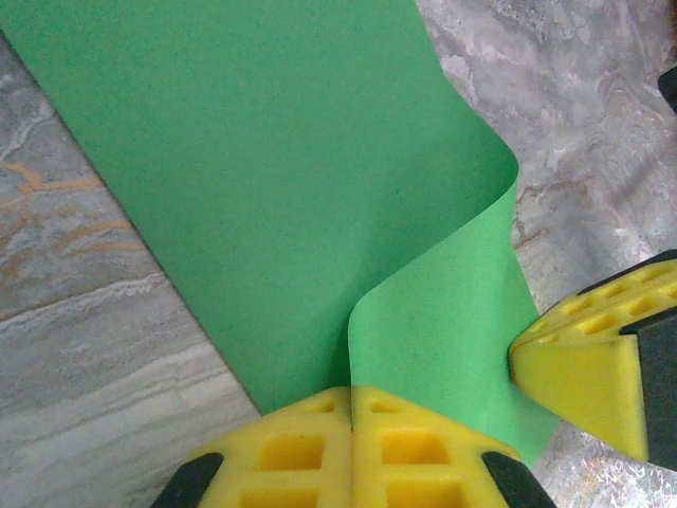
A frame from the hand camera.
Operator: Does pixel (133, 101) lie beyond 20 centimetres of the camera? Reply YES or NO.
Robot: NO
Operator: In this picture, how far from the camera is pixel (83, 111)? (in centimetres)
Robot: Somewhere near 7.1 centimetres.
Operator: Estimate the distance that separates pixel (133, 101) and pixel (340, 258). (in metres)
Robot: approx 0.054 metres
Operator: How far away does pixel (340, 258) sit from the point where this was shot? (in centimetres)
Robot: Around 10.1 centimetres.
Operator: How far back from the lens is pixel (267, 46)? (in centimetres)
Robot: 9.2 centimetres, roughly.
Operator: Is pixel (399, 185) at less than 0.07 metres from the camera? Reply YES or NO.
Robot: NO
